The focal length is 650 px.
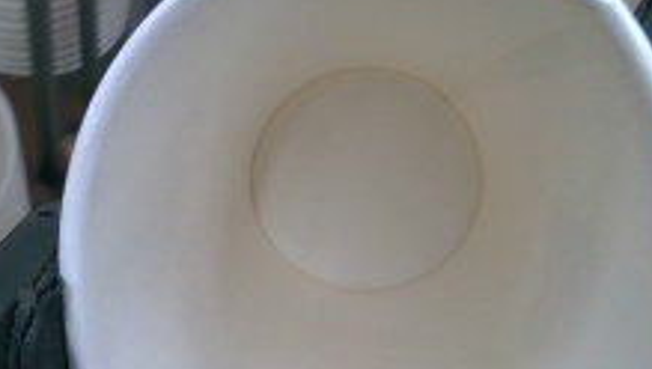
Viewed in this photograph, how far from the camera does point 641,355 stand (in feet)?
0.259

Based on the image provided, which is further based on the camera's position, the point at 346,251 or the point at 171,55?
the point at 346,251

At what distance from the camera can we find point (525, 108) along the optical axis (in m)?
0.099

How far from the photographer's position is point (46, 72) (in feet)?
0.565

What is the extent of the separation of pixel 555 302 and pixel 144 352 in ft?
0.194

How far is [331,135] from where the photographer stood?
0.434 ft

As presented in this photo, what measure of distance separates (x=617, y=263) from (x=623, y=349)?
11 millimetres

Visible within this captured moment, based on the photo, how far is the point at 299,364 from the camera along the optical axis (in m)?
0.114

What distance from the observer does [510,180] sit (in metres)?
0.113

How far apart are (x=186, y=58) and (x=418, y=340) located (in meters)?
0.069

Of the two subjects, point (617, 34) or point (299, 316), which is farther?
point (299, 316)

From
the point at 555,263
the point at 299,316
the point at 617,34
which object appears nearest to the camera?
the point at 617,34

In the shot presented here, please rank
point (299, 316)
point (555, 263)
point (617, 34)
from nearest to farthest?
point (617, 34)
point (555, 263)
point (299, 316)

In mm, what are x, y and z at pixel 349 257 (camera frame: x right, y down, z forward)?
(5, 16, 141)

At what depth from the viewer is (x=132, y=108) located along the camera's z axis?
0.254 feet

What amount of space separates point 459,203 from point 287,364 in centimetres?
4.7

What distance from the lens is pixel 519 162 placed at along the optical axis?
0.107 meters

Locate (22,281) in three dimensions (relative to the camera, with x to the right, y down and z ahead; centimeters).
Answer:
(-3.4, 1.1, 6.9)

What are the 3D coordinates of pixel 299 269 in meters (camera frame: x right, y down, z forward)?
(-0.006, 0.019, 0.144)

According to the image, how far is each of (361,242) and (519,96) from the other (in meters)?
0.052

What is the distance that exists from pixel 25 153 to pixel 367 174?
0.482ft

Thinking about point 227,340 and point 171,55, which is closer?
point 171,55

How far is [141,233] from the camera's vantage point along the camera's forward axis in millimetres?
90
